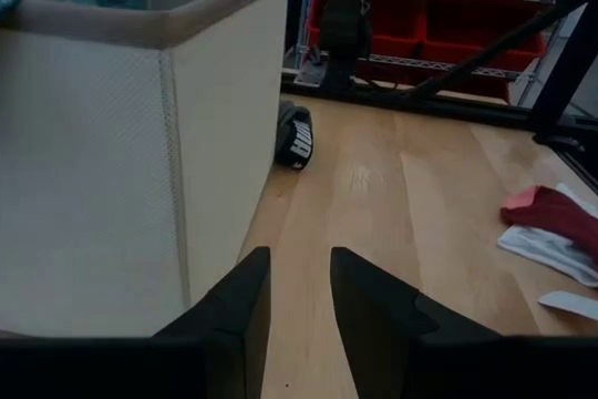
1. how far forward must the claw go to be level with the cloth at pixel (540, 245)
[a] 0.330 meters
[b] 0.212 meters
b
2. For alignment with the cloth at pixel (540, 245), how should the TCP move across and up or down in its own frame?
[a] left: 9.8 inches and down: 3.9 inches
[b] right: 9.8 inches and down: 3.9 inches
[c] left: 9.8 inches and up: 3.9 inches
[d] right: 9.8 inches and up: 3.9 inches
b
